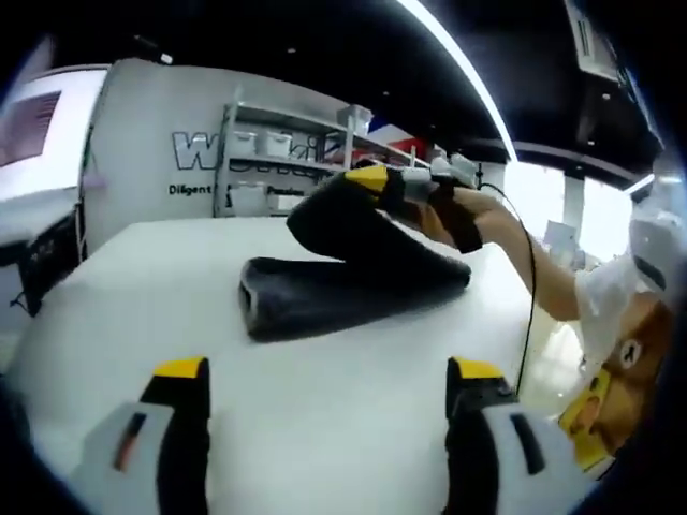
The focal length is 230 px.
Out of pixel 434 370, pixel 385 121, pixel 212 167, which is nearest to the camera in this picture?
pixel 434 370

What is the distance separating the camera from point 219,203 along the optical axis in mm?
2194

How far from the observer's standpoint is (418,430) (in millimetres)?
112

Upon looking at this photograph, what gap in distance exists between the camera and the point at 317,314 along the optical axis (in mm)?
227

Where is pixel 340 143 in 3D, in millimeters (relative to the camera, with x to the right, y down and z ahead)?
(20, -1798, 3227)

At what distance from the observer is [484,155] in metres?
4.810

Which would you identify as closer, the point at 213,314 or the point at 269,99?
the point at 213,314

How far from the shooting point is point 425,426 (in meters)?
0.114

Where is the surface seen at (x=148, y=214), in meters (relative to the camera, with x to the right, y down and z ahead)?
(-2.074, -0.479, 1.772)

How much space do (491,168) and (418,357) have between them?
22.324ft

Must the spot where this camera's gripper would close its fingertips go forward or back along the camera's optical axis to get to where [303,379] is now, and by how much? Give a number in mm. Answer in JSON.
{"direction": "forward", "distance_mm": 33}

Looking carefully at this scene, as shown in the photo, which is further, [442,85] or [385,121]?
[385,121]

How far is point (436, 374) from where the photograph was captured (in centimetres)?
16.8

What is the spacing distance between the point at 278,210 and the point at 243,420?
7.888ft

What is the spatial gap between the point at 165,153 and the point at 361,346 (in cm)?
274.1

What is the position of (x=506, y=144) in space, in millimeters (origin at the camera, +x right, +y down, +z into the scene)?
(3476, -2374, 3310)

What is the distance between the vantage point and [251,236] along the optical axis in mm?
657

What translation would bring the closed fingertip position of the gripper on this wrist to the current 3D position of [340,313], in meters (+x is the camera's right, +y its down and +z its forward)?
(0.004, 0.010, 0.118)

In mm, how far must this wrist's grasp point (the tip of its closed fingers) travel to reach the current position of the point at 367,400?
61

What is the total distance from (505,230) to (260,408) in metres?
0.304

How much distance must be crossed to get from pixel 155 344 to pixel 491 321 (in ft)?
1.341

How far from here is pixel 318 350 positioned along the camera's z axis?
196mm

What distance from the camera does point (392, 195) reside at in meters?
0.246

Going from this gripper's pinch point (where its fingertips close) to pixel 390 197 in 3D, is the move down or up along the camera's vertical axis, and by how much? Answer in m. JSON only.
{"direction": "up", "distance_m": 0.119}

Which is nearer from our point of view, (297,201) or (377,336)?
(377,336)

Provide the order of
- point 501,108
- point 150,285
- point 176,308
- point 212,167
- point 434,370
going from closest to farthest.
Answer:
point 434,370 < point 176,308 < point 150,285 < point 212,167 < point 501,108

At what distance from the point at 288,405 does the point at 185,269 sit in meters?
0.325
